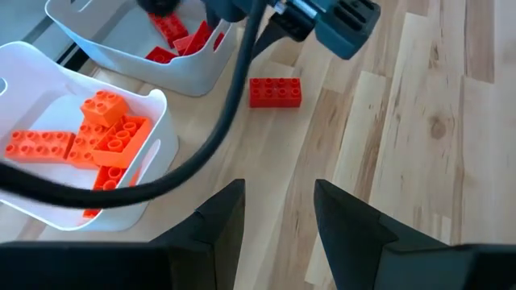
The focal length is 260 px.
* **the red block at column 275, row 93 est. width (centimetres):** 4
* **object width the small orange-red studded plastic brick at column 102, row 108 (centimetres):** 4
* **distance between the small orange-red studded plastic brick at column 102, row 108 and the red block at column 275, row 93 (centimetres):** 19
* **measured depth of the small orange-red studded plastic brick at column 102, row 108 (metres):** 0.27
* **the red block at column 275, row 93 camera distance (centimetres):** 32
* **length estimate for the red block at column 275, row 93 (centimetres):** 6
